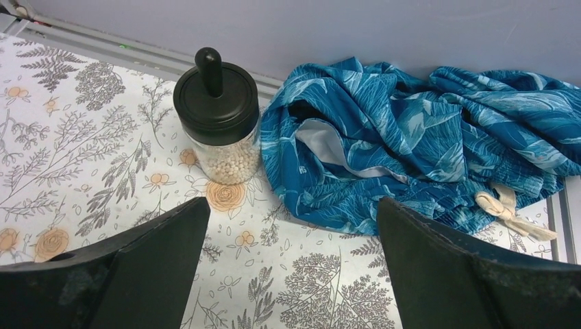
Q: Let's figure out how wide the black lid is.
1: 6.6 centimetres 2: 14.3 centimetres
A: 1
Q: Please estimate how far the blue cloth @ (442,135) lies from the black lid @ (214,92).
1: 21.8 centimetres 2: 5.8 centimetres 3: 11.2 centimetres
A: 1
